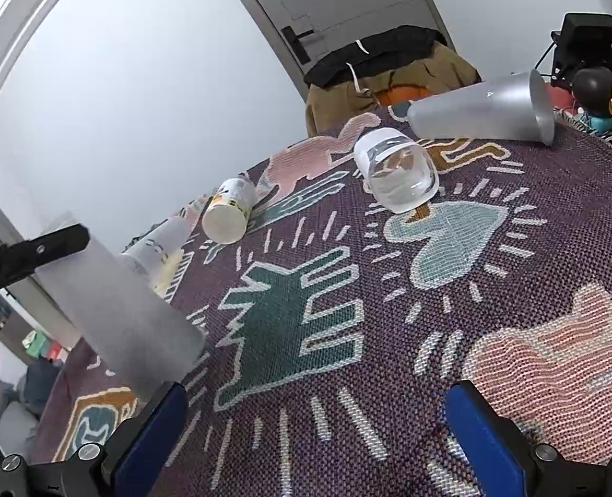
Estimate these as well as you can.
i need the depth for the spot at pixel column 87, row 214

Around 202.0 cm.

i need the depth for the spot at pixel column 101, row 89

Around 151.7 cm.

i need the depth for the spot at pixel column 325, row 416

Around 17.2 cm.

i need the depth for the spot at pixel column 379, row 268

Around 25.3 cm.

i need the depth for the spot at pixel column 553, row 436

Around 9.5 cm.

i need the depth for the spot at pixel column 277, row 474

Around 15.4 cm.

